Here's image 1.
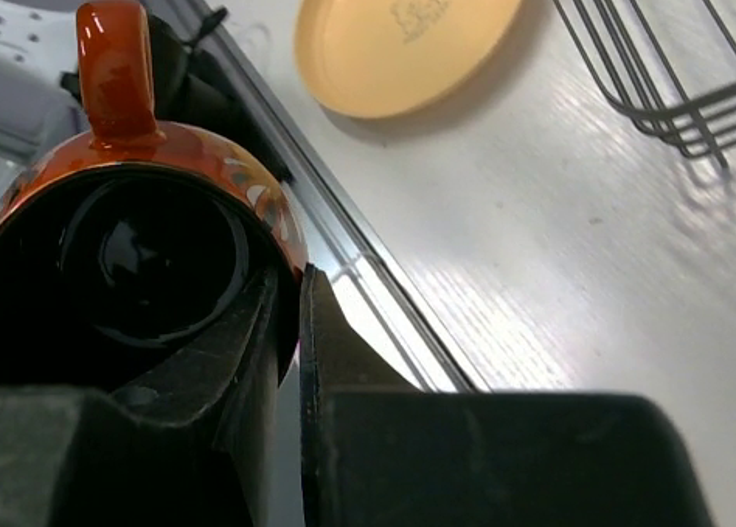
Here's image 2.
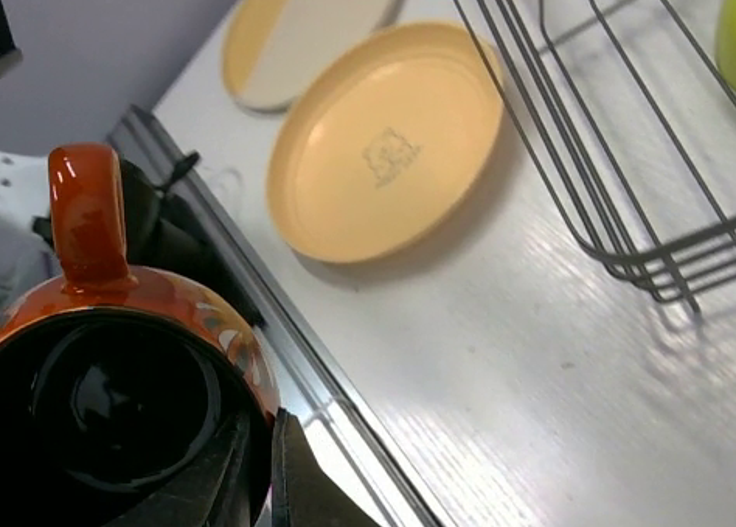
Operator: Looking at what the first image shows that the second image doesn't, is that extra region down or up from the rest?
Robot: Down
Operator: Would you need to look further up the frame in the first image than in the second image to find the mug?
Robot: Yes
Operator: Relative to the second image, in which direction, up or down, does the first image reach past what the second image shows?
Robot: Down
